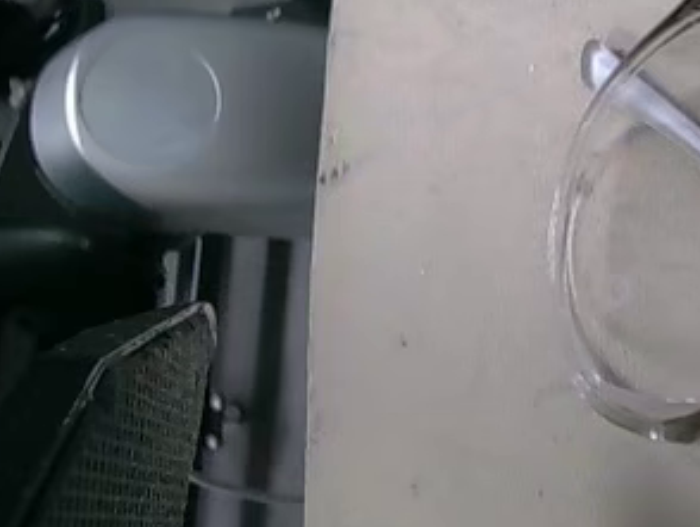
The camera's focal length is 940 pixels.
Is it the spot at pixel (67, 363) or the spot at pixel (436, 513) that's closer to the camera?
the spot at pixel (67, 363)

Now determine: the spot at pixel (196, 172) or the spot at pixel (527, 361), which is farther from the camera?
the spot at pixel (196, 172)

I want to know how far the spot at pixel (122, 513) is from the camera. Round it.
~8 cm

